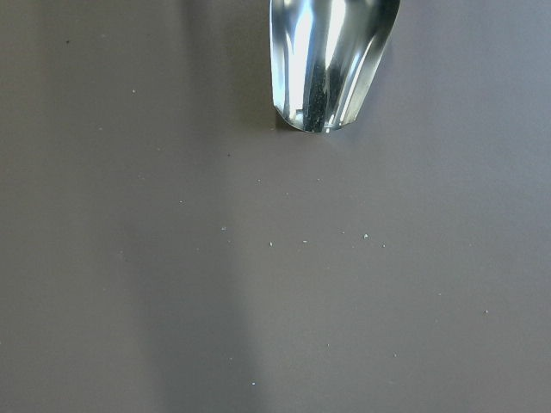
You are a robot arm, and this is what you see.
Could you check if the surface at (288, 170) is closer to the camera than 20 cm? Return a boolean.
Answer: False
distance from camera to the surface at (145, 64)?
Answer: About 34.3 cm.
Camera-to-surface at (491, 44) range?
Answer: About 34.1 cm.
Let me know the depth of the surface at (329, 161).
Answer: About 34.6 cm.
